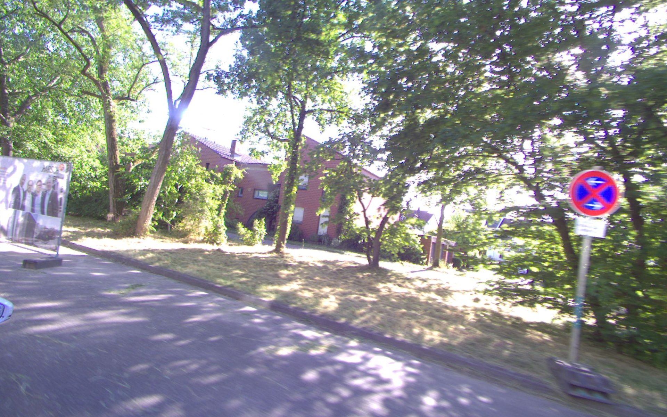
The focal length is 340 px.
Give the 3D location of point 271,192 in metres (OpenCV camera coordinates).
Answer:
(-5.43, -2.09, 29.13)

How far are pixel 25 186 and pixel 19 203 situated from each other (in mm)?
362

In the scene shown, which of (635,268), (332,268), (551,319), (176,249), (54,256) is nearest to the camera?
(635,268)

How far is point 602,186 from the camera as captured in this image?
4395 mm

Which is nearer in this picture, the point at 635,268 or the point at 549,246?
the point at 635,268

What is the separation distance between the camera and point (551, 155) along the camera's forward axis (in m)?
5.55

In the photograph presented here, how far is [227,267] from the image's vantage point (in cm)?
938

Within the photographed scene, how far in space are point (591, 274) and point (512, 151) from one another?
2.91m

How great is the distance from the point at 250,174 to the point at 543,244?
2663 cm

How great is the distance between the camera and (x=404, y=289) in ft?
32.9

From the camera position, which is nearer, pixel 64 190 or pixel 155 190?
pixel 64 190

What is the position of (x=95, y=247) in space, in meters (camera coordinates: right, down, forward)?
(-6.47, 0.78, 9.27)

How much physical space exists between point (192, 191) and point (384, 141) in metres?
9.69

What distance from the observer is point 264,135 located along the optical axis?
18696mm

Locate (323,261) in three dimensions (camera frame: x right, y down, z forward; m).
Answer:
(-0.48, 1.70, 13.94)

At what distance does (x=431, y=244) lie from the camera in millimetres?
23111

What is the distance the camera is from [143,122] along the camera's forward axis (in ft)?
70.3

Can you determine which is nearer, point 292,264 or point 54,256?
point 54,256

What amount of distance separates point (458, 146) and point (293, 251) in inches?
490

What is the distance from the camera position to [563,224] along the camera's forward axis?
7570 millimetres

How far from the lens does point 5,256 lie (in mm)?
6888

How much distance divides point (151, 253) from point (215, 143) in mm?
29590

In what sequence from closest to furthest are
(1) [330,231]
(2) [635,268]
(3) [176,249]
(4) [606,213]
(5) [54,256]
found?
(4) [606,213] → (2) [635,268] → (5) [54,256] → (3) [176,249] → (1) [330,231]
